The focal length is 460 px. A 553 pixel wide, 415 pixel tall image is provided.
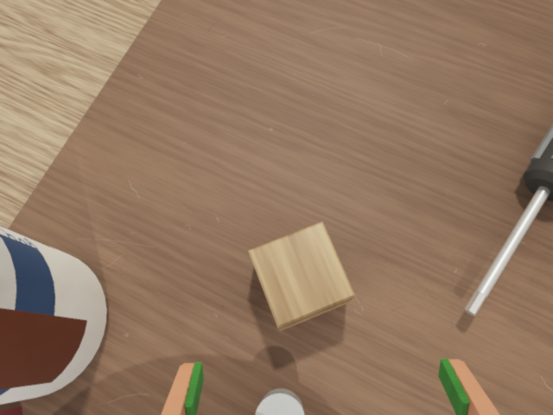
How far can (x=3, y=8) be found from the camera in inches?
43.26

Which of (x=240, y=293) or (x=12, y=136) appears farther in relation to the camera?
(x=12, y=136)

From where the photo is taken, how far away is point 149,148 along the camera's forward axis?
0.791ft

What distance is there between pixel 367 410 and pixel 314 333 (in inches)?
1.56

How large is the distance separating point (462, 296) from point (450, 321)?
0.52 inches

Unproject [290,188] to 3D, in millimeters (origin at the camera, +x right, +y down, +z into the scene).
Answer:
(7, -10, 232)

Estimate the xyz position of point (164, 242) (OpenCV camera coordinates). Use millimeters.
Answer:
(-55, 17, 226)

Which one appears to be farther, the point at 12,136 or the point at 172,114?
the point at 12,136

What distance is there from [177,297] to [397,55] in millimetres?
174

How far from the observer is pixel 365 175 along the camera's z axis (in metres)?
0.233

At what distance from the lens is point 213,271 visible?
0.221 meters

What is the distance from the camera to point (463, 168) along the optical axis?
0.764ft

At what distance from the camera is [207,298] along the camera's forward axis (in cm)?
21.7

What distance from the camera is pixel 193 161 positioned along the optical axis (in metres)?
0.238

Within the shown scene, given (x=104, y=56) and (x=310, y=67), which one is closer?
(x=310, y=67)

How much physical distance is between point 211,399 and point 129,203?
0.102 m

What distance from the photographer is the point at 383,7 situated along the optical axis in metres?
0.263
